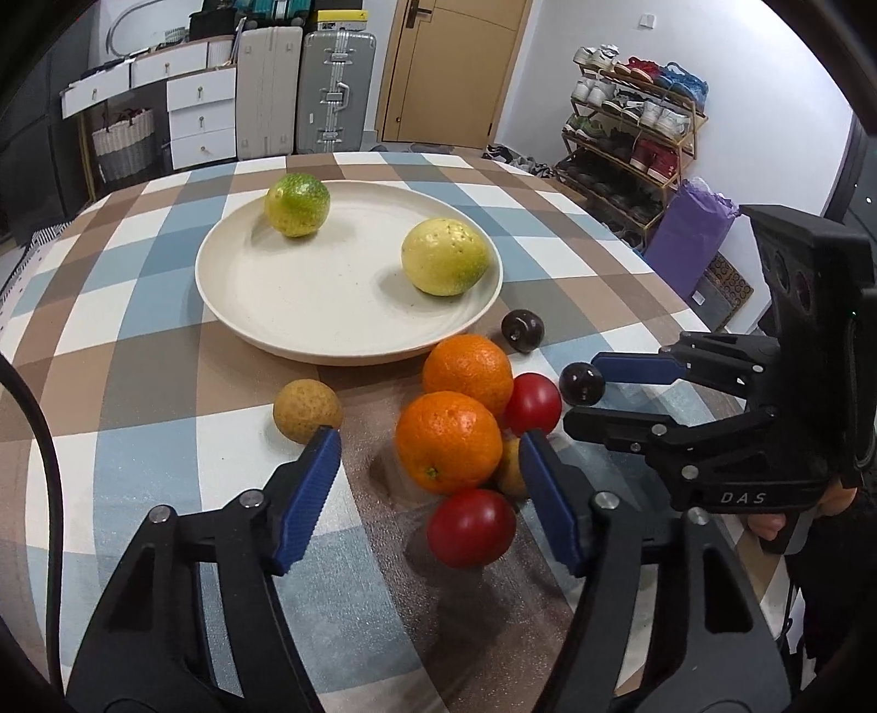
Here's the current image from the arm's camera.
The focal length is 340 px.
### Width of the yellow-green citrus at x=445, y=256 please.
Close to 59 mm.

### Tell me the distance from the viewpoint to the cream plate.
Somewhere near 211 mm.

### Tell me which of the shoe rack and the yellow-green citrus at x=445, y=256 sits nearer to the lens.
The yellow-green citrus sits closer.

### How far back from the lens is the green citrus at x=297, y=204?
Roughly 222 mm.

